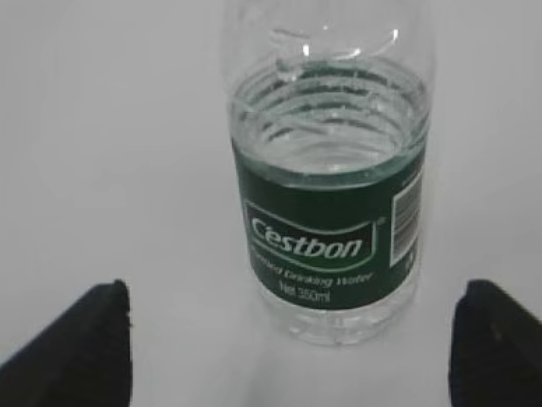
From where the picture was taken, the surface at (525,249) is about 25.7 centimeters away.
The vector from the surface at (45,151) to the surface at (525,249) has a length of 21.4 centimeters.
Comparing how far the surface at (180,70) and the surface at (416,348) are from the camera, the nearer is the surface at (416,348).
